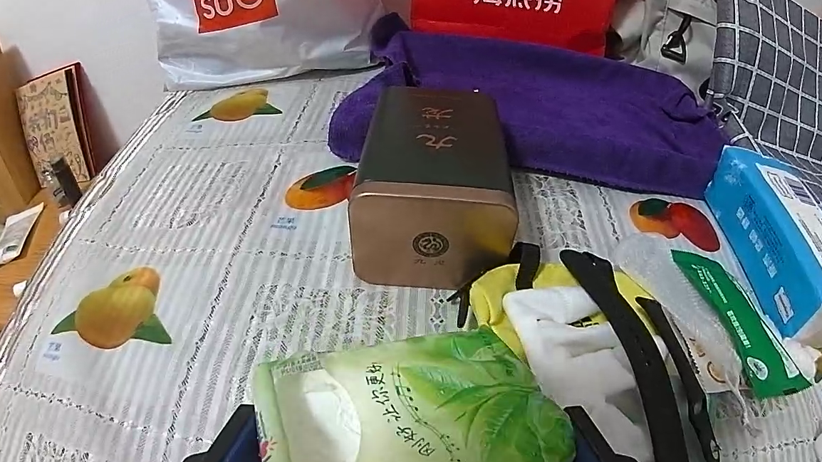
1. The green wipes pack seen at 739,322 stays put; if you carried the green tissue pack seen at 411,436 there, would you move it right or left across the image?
right
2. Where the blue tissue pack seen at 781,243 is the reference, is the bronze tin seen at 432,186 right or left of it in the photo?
left
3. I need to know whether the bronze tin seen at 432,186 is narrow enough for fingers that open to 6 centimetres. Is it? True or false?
False
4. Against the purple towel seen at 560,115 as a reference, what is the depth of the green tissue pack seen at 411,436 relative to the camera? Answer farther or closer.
closer
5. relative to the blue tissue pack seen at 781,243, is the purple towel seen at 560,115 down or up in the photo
up
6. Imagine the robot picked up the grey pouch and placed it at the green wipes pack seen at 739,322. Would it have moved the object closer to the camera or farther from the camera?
closer
